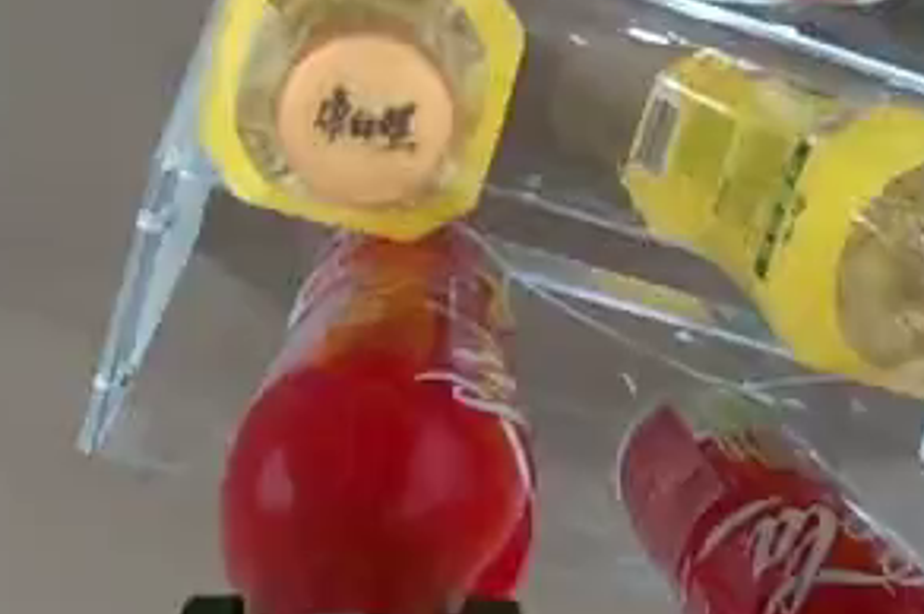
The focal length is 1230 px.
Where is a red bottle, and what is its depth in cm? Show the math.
Location: (374, 469)
Opposite edges: (233, 578), (508, 585)
Apparent span = √((508 − 233)² + (585 − 578)²) = 275 px
Physical span ≈ 4.0 cm
Distance = focal length × physical span ÷ apparent span = 1230 × 4.0 ÷ 275 = 17.9 cm
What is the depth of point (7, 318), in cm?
52.6
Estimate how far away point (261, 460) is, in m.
0.186
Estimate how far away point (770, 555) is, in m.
0.258
